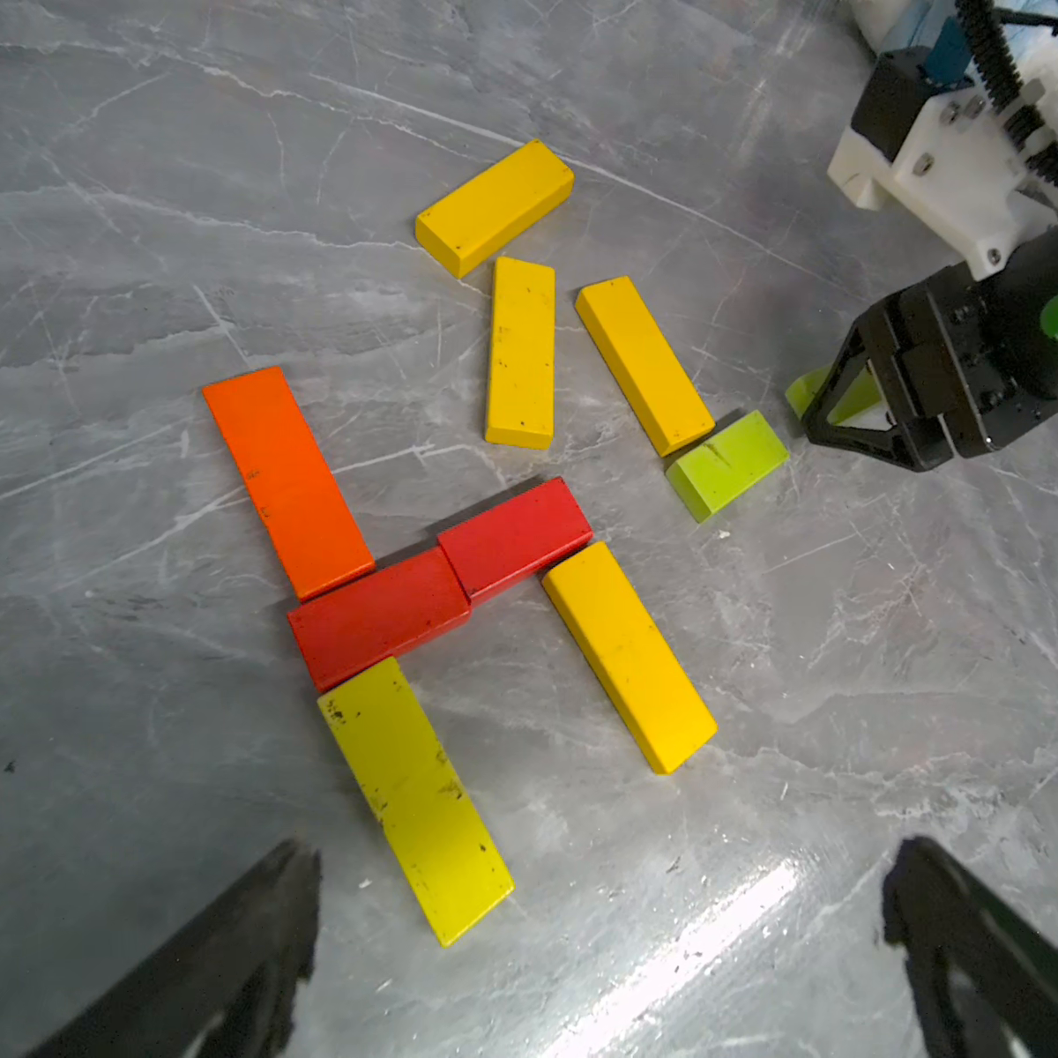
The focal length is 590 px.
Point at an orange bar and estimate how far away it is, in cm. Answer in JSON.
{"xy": [267, 435], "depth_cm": 23.1}
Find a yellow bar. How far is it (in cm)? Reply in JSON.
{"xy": [490, 211], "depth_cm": 30.1}
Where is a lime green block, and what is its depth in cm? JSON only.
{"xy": [737, 457], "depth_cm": 29.7}
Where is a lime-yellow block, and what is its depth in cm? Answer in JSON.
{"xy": [396, 758], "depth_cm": 20.8}
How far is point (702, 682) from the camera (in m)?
0.267
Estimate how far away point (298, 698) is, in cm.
21.7
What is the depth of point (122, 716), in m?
0.200
